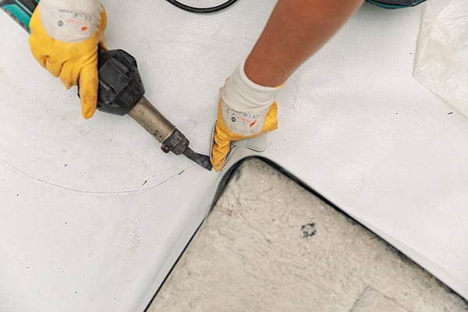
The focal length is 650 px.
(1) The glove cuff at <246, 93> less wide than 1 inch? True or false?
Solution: False.
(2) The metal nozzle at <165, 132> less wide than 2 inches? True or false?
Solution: True.
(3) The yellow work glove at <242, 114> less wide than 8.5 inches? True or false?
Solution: True.
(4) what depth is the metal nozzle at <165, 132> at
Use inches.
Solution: I'd estimate 45.5 inches.
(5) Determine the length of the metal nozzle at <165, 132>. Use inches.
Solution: Approximately 7.0 inches.
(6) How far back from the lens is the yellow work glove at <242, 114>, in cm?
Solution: The depth is 112.0 centimetres.
